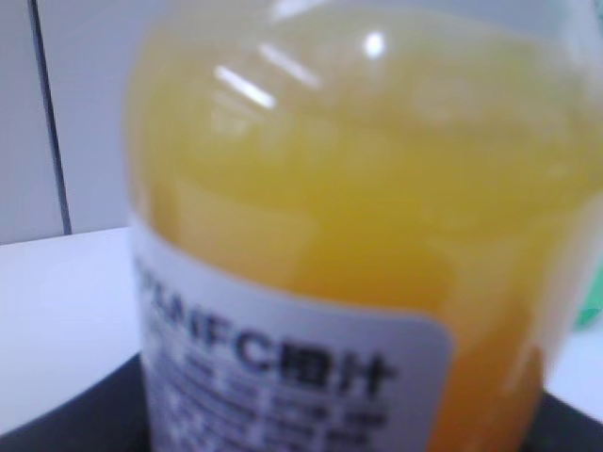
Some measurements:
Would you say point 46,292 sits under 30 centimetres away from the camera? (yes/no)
yes
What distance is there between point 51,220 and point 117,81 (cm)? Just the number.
8.1
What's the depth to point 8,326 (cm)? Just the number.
17.3
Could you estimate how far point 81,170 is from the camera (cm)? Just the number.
24.1
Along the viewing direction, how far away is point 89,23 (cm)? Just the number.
21.1
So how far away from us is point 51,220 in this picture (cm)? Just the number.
24.3
